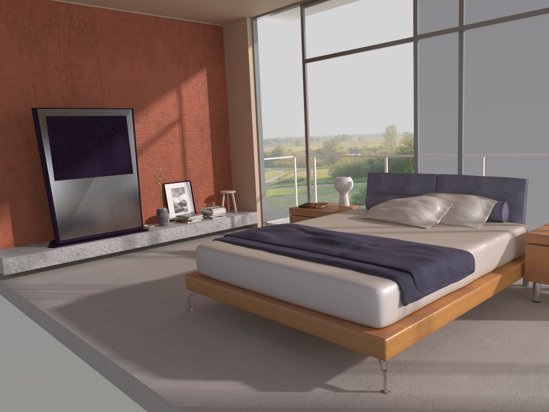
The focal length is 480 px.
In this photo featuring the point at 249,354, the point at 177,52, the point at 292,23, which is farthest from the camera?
the point at 292,23

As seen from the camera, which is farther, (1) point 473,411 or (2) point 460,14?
(2) point 460,14

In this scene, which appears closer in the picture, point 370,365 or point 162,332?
point 370,365

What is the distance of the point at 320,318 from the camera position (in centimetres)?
287

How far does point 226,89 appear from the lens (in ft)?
24.7

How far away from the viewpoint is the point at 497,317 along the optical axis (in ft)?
11.6

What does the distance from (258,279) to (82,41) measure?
4.34 meters

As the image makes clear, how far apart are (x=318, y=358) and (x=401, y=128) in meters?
22.8

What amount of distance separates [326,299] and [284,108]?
21680 millimetres

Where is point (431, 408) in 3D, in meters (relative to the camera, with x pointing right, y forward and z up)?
(0.80, 2.42, -1.03)

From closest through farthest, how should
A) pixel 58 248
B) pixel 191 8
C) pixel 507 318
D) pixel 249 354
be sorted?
pixel 249 354, pixel 507 318, pixel 58 248, pixel 191 8

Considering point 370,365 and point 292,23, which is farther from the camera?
point 292,23

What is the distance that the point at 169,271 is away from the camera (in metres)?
5.21

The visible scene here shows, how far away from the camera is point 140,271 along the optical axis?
529 cm

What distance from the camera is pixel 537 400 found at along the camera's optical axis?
2445 millimetres

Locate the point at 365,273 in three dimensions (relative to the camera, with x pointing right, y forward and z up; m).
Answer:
(0.55, 2.85, -0.41)

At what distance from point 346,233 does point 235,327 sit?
1189 mm

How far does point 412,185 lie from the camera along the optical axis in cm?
495

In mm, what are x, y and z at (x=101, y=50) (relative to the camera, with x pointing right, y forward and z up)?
(-2228, 6126, 2007)

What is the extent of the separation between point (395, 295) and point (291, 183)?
21777mm

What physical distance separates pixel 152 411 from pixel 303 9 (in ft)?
17.5

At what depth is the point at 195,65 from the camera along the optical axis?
7.10 m

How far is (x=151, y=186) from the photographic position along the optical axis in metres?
6.75
